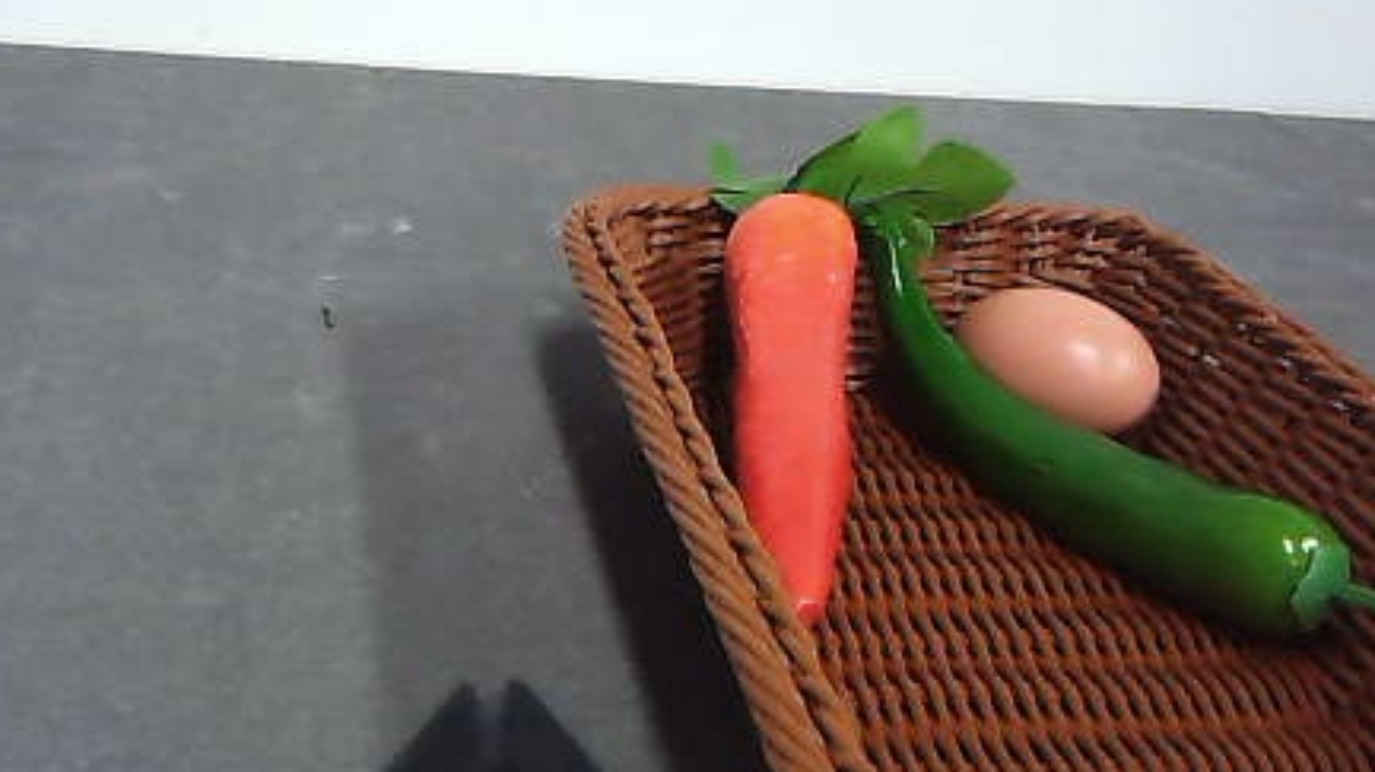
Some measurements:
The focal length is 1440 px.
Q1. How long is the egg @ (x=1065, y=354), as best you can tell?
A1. 5.7 centimetres.

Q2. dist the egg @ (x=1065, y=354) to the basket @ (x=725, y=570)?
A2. 18.7 centimetres.

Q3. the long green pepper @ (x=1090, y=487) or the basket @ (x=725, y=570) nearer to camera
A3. The basket.

